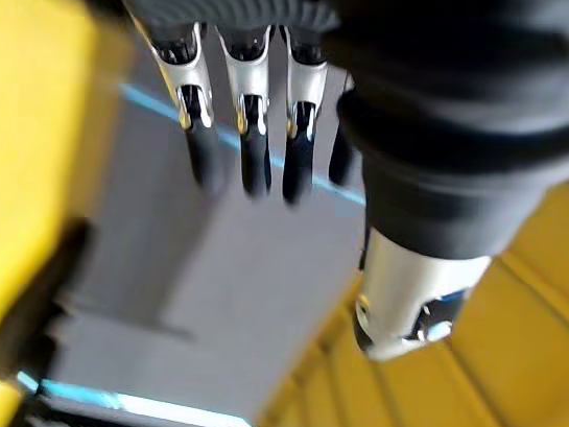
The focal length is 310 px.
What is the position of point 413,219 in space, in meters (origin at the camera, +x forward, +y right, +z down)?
(0.070, 0.029, 0.001)

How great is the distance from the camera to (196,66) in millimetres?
137

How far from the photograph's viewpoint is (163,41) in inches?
4.39

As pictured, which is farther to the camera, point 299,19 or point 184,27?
point 184,27

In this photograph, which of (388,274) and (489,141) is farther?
(388,274)

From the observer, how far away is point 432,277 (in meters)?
0.077

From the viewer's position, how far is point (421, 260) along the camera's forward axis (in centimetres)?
7.5

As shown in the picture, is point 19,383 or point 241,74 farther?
point 19,383

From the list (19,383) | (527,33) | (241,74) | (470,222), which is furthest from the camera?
(19,383)

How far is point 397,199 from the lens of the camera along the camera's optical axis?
6.9cm

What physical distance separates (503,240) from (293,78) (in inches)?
4.35

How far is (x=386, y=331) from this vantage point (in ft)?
0.297

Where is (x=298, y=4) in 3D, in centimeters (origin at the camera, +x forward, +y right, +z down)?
(6.6, 0.3, -4.4)

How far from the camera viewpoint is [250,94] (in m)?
0.158

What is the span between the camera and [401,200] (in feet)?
0.225

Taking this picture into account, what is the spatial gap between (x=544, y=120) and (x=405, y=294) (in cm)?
4.9

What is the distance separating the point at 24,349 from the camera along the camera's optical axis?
14.23 inches

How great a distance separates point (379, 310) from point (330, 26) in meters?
0.072

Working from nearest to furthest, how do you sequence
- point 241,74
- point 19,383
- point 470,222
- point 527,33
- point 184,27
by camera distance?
point 527,33
point 470,222
point 184,27
point 241,74
point 19,383

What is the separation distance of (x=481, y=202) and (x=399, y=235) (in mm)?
19

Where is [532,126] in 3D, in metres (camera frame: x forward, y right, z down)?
(0.053, 0.043, -0.015)

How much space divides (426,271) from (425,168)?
0.030m
